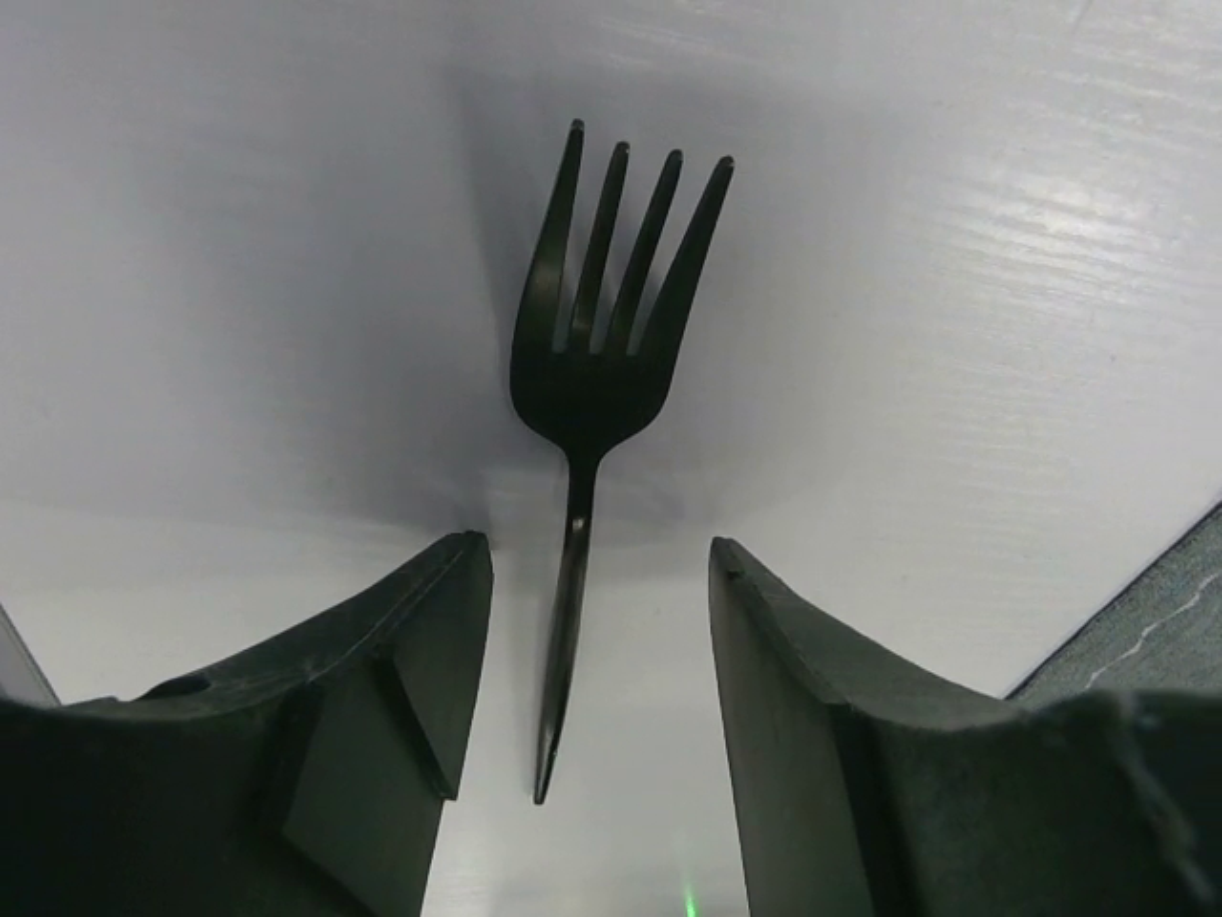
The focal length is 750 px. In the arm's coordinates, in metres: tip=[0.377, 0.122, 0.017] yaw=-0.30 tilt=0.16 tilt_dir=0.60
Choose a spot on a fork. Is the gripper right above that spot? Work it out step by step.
Fork: pixel (587, 396)
Going straight down, the gripper lands at: (596, 546)
Error right in the image ≈ -0.001 m
Error up in the image ≈ 0.037 m
Image right, in the arm's axes = (cos(yaw), sin(yaw)) = (cos(-0.30), sin(-0.30)) = (0.955, -0.296)
Image up, in the arm's axes = (-sin(yaw), cos(yaw)) = (0.296, 0.955)
Move = error right × image right + error up × image up = -0.001 × (0.955, -0.296) + 0.037 × (0.296, 0.955) = (0.010, 0.036) m
New position = tip + move = (0.377, 0.122) + (0.010, 0.036) = (0.387, 0.158) m
Distance to move = √(0.010² + 0.036²) = 0.037 m
Lined up (within 0.02 m)? 0.037 ≥ 0.02, so no
